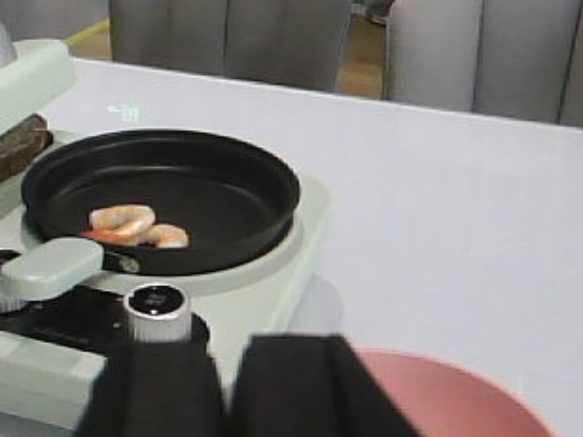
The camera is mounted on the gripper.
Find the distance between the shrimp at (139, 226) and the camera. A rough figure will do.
about 51 cm

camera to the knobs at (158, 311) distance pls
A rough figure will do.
about 42 cm

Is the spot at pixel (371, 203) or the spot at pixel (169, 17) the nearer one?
the spot at pixel (371, 203)

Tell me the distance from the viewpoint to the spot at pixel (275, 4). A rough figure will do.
about 178 cm

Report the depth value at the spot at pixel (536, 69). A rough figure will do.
about 132 cm

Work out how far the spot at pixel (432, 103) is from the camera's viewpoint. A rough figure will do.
about 130 cm

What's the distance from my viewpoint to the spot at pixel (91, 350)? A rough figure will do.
about 42 cm

